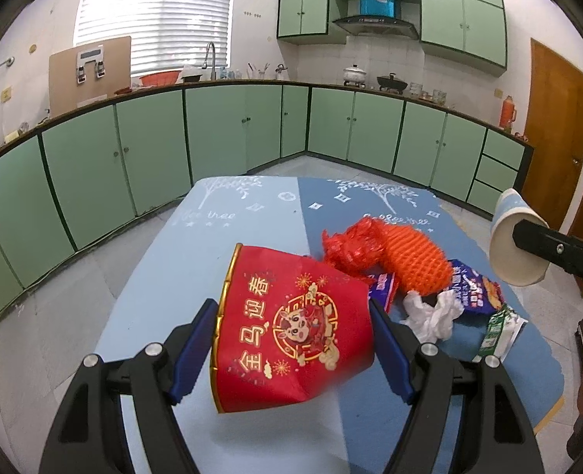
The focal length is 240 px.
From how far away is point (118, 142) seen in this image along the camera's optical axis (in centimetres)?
94.4

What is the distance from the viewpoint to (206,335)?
3.74 inches

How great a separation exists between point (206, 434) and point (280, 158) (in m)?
2.205

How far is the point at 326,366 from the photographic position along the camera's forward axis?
0.096 metres

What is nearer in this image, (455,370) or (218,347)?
(455,370)

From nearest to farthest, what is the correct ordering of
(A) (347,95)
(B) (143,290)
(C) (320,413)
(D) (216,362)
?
1. (D) (216,362)
2. (C) (320,413)
3. (B) (143,290)
4. (A) (347,95)

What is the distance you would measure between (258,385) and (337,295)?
5.9cm

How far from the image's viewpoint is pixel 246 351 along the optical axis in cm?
9.8

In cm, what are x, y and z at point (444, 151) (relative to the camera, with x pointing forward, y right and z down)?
(158.6, 126.2, -71.7)

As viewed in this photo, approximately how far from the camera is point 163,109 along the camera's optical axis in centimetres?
107.3

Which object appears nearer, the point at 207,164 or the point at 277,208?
the point at 277,208

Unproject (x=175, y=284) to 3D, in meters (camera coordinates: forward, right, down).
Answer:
(0.252, -0.136, 0.054)

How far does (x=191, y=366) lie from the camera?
0.075 m

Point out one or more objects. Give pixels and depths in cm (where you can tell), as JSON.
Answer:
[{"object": "white tissue", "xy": [431, 318], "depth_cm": 18.8}, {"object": "orange foam net", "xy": [415, 256]}, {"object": "red plastic bag", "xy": [349, 244], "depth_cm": 25.8}, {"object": "blue table", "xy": [198, 252], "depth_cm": 29.8}, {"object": "red paper cup", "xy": [291, 330], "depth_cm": 10.5}]

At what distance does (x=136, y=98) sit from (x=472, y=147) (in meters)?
2.325

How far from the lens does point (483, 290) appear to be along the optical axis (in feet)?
0.705

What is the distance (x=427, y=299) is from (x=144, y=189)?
144.9cm

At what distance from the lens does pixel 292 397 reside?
87 mm
